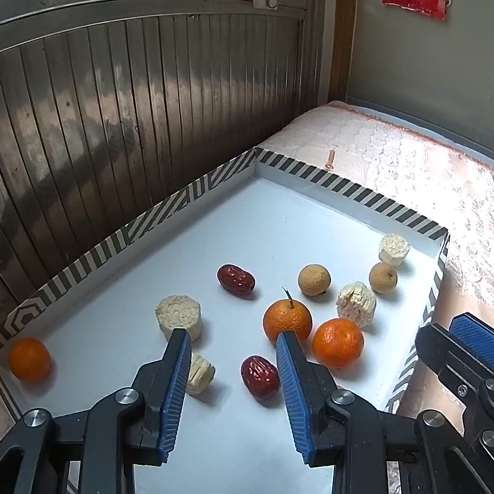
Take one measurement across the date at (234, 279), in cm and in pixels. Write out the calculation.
Real size ~ 2.9 cm
Opposite edges: (217, 271), (252, 289)
Apparent size = sqrt((252 - 217)**2 + (289 - 271)**2) = 39 px
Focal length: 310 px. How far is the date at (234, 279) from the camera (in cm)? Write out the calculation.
Distance from the camera = focal length * real size / apparent size = 310 * 2.9 / 39 = 23.1 cm
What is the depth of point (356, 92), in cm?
68.8
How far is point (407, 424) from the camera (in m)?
0.066
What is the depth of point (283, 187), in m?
0.331
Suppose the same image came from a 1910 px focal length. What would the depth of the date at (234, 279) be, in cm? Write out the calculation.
Distance from the camera = focal length * real size / apparent size = 1910 * 2.9 / 39 = 142.0 cm
